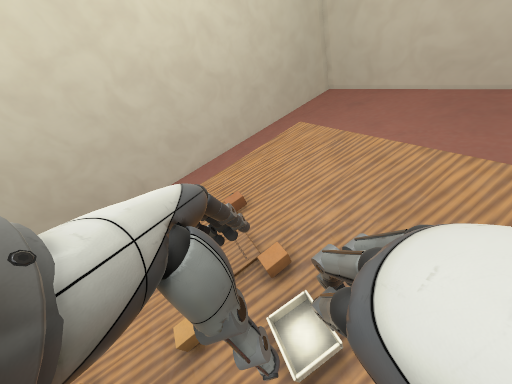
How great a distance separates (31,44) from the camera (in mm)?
1756

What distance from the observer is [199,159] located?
3046 millimetres

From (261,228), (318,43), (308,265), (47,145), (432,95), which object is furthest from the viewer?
(318,43)

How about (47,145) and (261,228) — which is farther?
(47,145)

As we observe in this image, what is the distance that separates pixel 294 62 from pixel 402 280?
12.651ft

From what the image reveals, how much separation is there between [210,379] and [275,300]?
20.9cm

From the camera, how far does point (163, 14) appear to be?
2103mm

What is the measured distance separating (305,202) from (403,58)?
3.172 m

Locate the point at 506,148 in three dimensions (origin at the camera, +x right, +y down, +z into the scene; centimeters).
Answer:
(197.4, -34.3, 142.5)

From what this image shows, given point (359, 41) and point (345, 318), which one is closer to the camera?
point (345, 318)

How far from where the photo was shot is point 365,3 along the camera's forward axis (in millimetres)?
2469

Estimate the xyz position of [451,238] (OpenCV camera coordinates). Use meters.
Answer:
(0.063, 0.015, 0.059)

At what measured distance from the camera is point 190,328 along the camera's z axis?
0.434 m

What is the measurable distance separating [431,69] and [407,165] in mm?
2806

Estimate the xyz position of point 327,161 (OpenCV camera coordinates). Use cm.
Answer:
(31.2, -13.3, 79.0)

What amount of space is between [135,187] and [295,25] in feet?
11.671

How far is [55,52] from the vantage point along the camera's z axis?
6.058 feet

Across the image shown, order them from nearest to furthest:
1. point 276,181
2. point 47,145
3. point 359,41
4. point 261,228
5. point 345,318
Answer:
point 345,318 → point 261,228 → point 276,181 → point 47,145 → point 359,41

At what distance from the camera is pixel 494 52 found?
1849 millimetres

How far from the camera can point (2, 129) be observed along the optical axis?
1895mm

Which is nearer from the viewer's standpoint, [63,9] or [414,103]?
[63,9]

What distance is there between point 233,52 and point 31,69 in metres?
2.231

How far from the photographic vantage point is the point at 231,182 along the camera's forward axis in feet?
3.053
